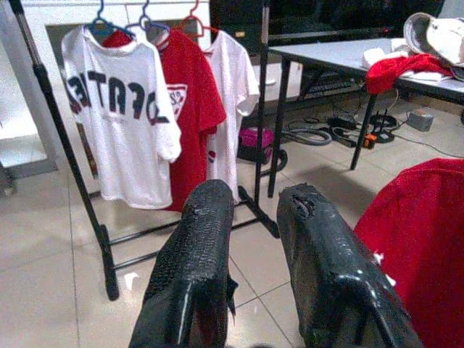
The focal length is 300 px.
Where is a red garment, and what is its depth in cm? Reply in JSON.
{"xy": [382, 74], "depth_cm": 71.2}
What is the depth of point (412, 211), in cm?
36.6
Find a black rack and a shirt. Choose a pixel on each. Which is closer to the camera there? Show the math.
Black rack: at (105, 243), depth ~ 107.6 cm
Shirt: at (114, 85), depth ~ 79.0 cm
Compare the depths: 79.0 < 107.6
Closer to the camera: shirt
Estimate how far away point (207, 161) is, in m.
1.02
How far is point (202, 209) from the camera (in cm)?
7.5
